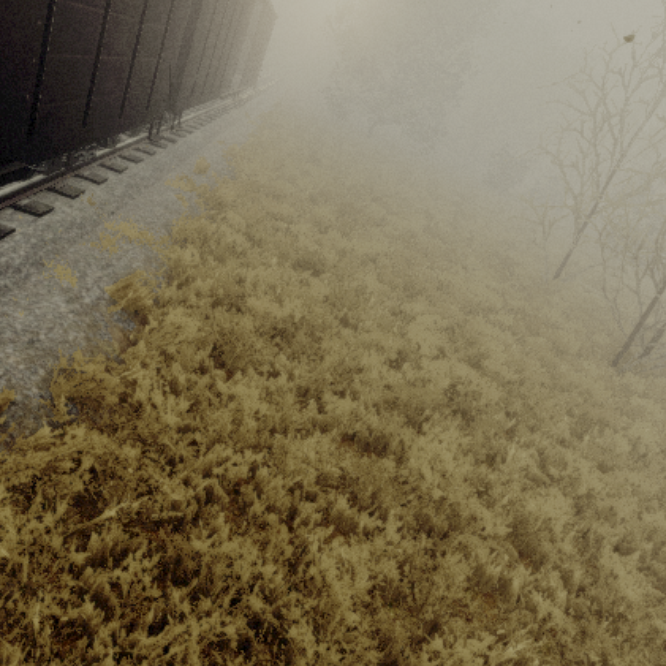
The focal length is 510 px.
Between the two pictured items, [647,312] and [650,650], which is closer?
[650,650]

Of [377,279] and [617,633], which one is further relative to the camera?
[377,279]

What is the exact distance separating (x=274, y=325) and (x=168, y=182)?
15.8ft

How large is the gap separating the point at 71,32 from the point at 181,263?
3533 mm

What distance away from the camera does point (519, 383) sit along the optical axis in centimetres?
897

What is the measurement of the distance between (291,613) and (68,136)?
5.37 metres

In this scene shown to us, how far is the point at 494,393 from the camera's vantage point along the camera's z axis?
7.45 metres

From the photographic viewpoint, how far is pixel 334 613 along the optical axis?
388cm

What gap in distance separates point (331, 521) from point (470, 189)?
28850mm

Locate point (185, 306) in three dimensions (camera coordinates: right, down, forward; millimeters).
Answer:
(-1906, -367, 6382)

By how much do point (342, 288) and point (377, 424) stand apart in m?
3.64

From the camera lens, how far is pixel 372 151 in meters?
29.5

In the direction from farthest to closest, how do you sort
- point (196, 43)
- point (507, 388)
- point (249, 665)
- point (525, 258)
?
1. point (525, 258)
2. point (196, 43)
3. point (507, 388)
4. point (249, 665)

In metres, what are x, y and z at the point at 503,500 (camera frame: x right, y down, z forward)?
(1.78, 1.73, 5.88)

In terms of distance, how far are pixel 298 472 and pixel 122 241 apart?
4.34 m

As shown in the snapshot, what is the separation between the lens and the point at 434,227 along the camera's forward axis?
55.1ft

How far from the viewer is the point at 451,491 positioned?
527 cm

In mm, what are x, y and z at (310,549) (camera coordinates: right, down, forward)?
(-193, 1630, 4155)

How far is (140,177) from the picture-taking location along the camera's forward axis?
9470mm

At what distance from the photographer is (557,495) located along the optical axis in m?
6.01

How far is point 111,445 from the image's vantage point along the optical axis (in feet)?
13.3

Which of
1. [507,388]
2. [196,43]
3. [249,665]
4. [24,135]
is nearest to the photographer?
[249,665]
